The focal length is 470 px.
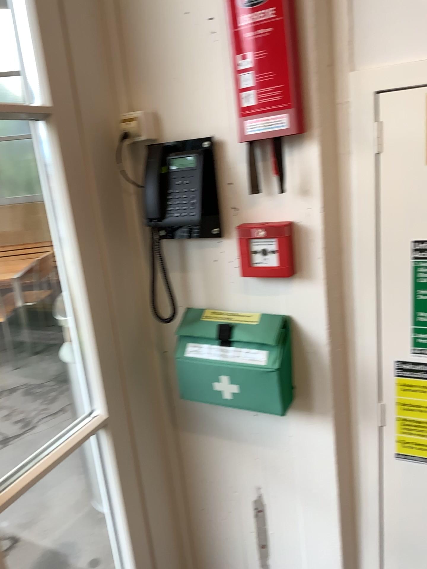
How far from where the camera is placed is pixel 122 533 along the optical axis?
4.63 feet

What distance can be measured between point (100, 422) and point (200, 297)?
432 mm

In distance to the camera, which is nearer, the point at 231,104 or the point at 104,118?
the point at 231,104

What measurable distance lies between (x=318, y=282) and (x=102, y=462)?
2.60 ft

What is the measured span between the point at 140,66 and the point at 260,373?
84cm

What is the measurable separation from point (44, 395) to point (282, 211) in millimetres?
1154

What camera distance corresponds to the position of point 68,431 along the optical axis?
1229 mm

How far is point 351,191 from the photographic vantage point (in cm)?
111

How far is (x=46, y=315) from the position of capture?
60.6 inches

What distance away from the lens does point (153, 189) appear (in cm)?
118

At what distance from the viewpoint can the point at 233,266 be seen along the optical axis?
49.1 inches

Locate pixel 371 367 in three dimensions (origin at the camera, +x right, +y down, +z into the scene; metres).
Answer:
(0.40, 0.23, 1.21)

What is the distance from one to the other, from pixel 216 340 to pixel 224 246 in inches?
9.8

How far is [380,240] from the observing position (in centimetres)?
111

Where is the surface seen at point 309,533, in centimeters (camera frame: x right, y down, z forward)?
(28, 75, 138)

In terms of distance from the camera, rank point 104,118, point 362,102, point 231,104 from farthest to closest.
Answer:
point 104,118 > point 231,104 > point 362,102

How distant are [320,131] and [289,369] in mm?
600

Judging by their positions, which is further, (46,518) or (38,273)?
(46,518)

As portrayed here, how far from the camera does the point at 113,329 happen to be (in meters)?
1.28

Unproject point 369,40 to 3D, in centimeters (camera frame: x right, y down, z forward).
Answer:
(34, -51, 102)

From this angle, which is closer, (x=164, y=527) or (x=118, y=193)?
(x=118, y=193)

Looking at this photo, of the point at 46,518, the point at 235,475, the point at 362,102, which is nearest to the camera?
the point at 362,102

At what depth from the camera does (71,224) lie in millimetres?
1147
